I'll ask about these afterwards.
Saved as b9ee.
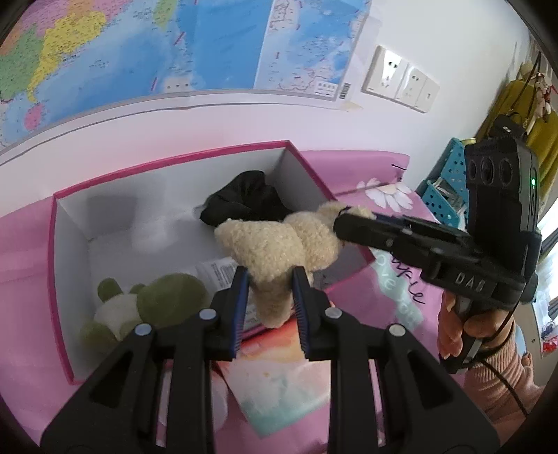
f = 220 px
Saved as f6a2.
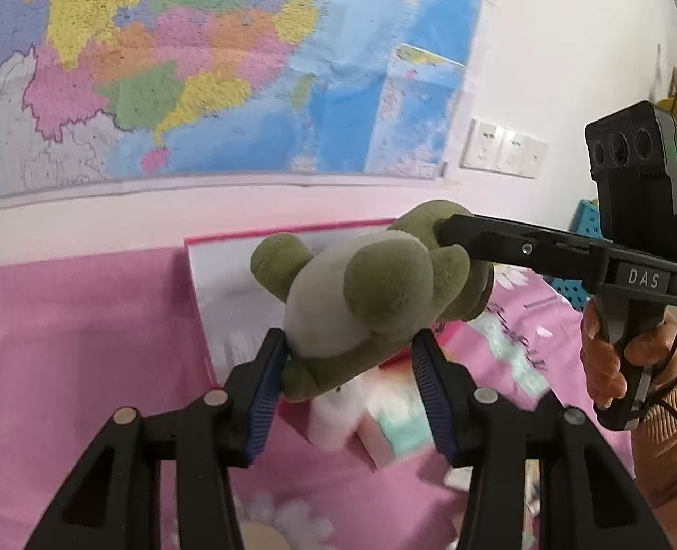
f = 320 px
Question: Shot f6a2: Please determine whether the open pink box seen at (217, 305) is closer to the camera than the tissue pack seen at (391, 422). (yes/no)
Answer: No.

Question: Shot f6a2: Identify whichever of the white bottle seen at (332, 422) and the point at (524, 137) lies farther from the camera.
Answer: The point at (524, 137).

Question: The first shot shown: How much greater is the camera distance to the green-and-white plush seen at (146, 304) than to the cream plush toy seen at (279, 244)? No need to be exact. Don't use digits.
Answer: Twenty millimetres.

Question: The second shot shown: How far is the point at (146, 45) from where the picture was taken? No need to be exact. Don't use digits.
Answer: Two hundred millimetres.

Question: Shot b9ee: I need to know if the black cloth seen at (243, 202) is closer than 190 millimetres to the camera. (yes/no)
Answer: No.

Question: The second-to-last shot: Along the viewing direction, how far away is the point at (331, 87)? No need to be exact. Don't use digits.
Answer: Two hundred forty-eight millimetres.

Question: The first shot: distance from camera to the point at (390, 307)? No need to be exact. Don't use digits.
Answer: Two hundred forty-eight millimetres.

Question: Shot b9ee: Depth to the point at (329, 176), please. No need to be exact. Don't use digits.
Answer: Three hundred sixty-two millimetres.

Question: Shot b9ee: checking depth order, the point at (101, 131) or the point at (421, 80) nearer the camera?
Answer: The point at (101, 131).

